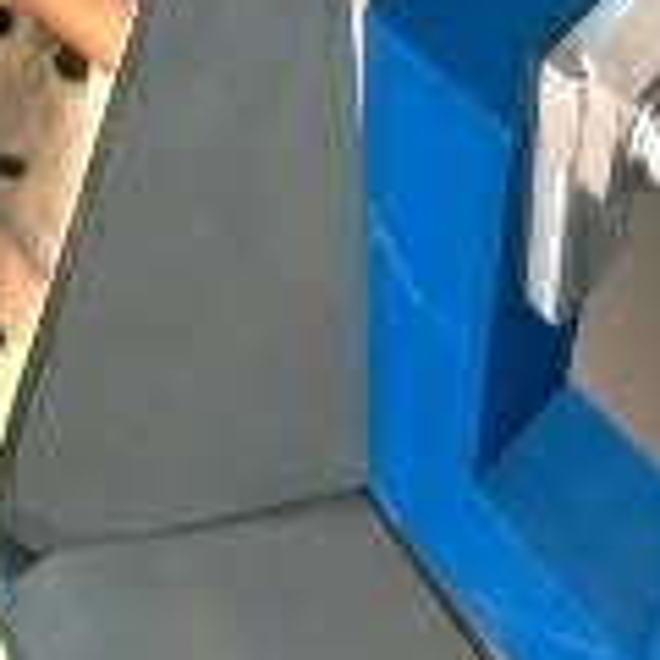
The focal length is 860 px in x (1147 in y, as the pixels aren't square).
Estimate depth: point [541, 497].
Approximately 16.5 centimeters
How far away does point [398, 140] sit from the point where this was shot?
Approximately 13.8 centimeters
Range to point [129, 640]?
Approximately 50.0 centimeters
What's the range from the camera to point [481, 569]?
Approximately 17.8 centimeters
